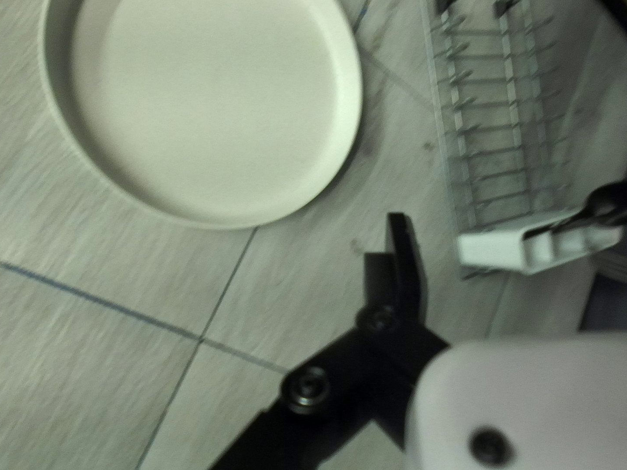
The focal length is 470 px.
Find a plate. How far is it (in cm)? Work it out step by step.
Pixel: (218, 96)
Opposite edges: (59, 114), (360, 114)
Size in pixels = 360 - 59 = 301 px
Physical size ≈ 23.8 cm
Depth = focal length * physical size / size in pixels = 470 * 23.8 / 301 = 37.2 cm
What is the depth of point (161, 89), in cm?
37.0
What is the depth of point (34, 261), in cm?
33.2
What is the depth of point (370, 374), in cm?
10.3
